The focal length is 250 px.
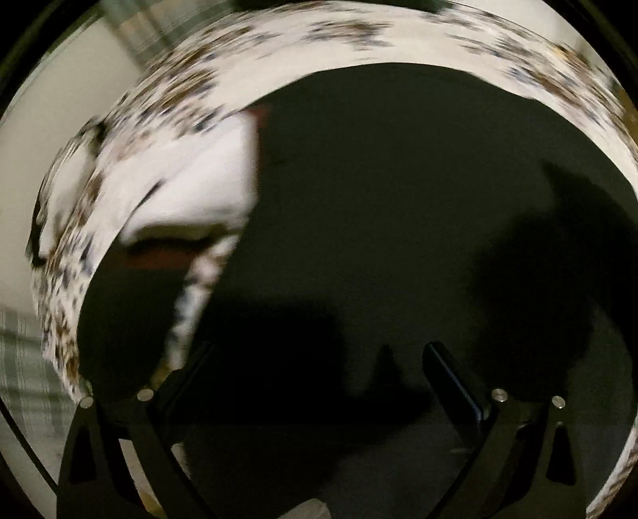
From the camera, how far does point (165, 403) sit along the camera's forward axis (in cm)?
6.3

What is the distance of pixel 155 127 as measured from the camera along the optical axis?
28.1 centimetres

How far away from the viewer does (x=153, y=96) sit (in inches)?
13.04

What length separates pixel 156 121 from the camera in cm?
28.7

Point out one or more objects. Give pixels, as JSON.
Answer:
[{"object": "white garment", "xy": [199, 179]}, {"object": "patterned white bedspread", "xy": [191, 100]}]
